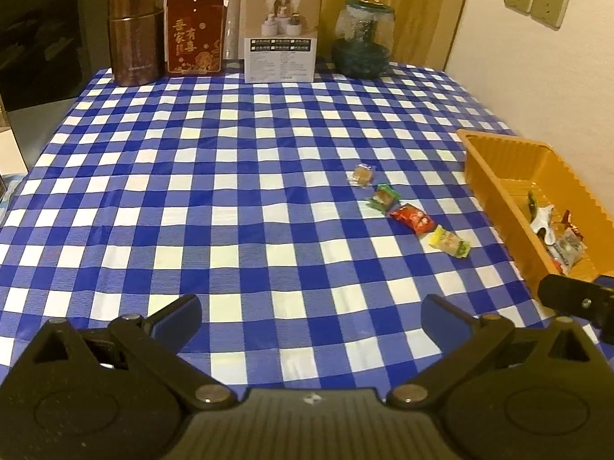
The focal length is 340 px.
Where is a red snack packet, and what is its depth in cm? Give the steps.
Position in the image: (409, 215)
Opposite edges: (399, 208), (431, 230)
Apparent span = √((431 - 399)² + (230 - 208)²) = 39 px
Physical span ≈ 4.5 cm
Depth = focal length × physical span / apparent span = 340 × 4.5 / 39 = 39.2 cm
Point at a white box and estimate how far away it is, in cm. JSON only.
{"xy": [281, 11], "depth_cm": 51.4}
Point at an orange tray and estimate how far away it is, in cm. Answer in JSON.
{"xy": [504, 166], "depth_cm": 46.2}
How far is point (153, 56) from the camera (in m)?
0.543
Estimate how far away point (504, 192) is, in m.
0.340
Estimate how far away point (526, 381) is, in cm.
5.5
